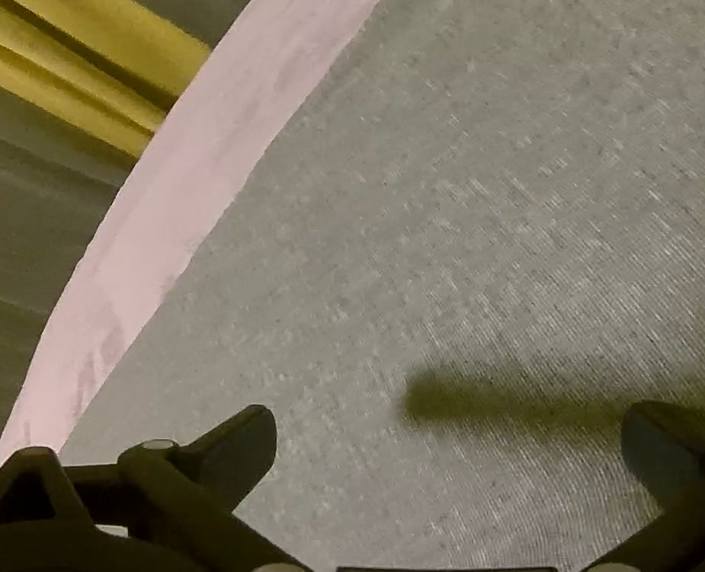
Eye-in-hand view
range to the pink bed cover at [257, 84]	335 millimeters
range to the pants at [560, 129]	165 millimeters
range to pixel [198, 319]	298 millimeters
